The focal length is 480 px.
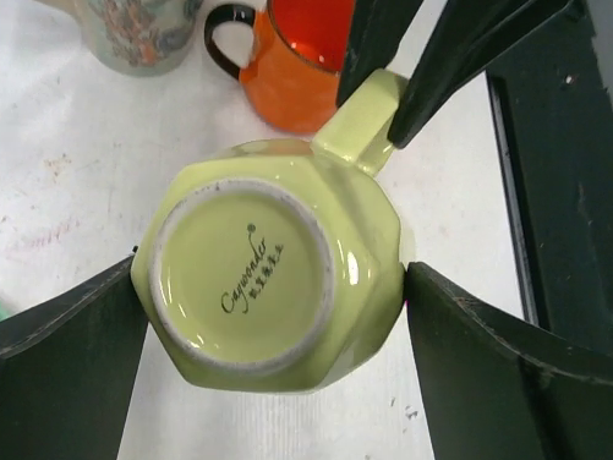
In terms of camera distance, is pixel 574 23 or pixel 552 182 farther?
pixel 574 23

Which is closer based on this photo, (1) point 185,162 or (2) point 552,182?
(1) point 185,162

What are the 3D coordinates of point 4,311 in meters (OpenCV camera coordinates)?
(-0.160, 0.043, 0.248)

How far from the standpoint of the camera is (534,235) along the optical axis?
0.414 m

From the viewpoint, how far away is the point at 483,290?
14.94 inches

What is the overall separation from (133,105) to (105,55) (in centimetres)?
3.7

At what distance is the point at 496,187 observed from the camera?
0.414 m

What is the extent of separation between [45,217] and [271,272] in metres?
0.227

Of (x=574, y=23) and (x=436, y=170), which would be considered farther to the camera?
(x=574, y=23)

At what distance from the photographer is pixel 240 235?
0.117 metres

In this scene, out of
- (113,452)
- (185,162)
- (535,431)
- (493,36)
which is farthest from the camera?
(185,162)

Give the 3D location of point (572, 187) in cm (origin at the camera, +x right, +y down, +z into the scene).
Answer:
(24.3, -3.9, 44.4)

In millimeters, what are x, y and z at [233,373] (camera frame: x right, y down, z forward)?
(-17, 34, 114)

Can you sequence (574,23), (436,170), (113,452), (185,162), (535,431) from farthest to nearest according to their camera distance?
(574,23) → (436,170) → (185,162) → (113,452) → (535,431)

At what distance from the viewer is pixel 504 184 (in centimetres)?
42.2

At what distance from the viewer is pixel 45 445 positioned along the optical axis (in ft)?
0.287

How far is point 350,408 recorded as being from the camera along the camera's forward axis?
316 millimetres

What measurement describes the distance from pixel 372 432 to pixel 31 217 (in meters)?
0.253

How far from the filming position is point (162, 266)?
11.8 centimetres

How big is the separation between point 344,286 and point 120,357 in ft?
0.203

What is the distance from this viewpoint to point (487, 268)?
38.6cm

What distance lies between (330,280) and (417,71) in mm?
79

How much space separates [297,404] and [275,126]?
0.631 feet
